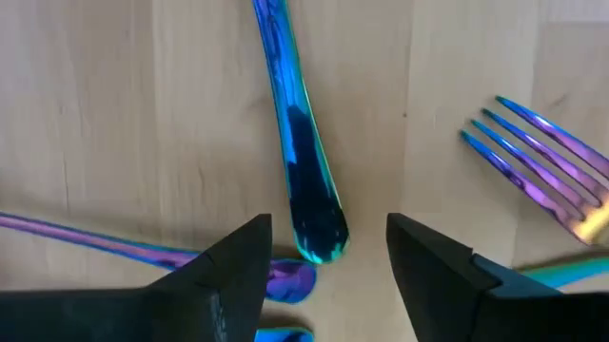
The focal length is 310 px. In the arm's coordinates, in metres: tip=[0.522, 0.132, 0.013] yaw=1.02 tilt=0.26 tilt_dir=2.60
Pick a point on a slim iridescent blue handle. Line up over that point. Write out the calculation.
Slim iridescent blue handle: pixel (303, 165)
Going straight down, the gripper lands at: (335, 226)
Error right in the image ≈ -0.011 m
Error up in the image ≈ 0.022 m
Image right, in the arm's axes = (cos(yaw), sin(yaw)) = (cos(1.02), sin(1.02)) = (0.523, 0.852)
Image up, in the arm's axes = (-sin(yaw), cos(yaw)) = (-0.852, 0.523)
Move = error right × image right + error up × image up = -0.011 × (0.523, 0.852) + 0.022 × (-0.852, 0.523) = (-0.024, 0.002) m
New position = tip + move = (0.522, 0.132) + (-0.024, 0.002) = (0.498, 0.134) m
Distance to move = √((-0.024)² + 0.002²) = 0.024 m
Lined up before the move (within 0.02 m)? 0.024 ≥ 0.02, so no
